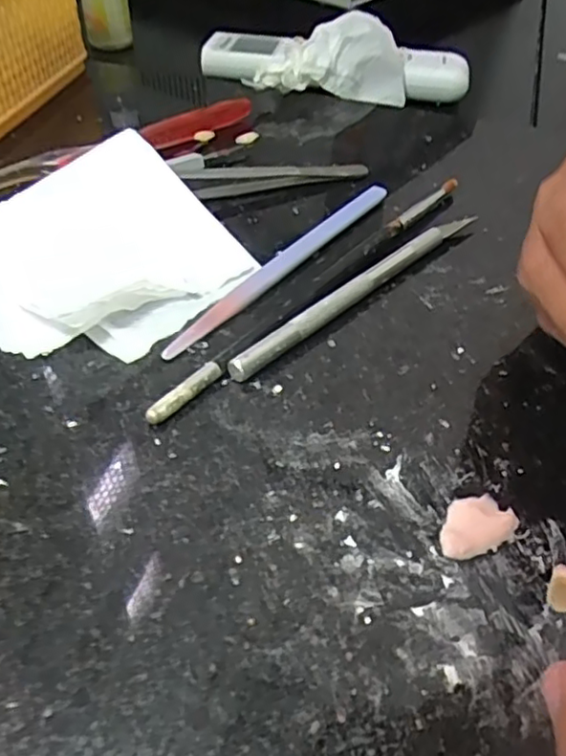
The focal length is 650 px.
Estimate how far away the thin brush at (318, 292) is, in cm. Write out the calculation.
Edges: (146, 422), (456, 182)
Real size parallel to the image plane ≈ 15.1 cm
Apparent size = √((456 - 146)² + (422 - 182)²) = 392 px
Depth = focal length × real size / apparent size = 650 × 15.1 / 392 = 25.0 cm
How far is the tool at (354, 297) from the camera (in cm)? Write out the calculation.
Edges: (230, 377), (471, 217)
Real size parallel to the image plane ≈ 11.0 cm
Apparent size = √((471 - 230)² + (377 - 217)²) = 289 px
Depth = focal length × real size / apparent size = 650 × 11.0 / 289 = 24.7 cm
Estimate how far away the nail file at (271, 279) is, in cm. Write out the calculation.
Edges: (161, 358), (382, 188)
Real size parallel to the image plane ≈ 11.1 cm
Apparent size = √((382 - 161)² + (358 - 188)²) = 279 px
Depth = focal length × real size / apparent size = 650 × 11.1 / 279 = 25.9 cm
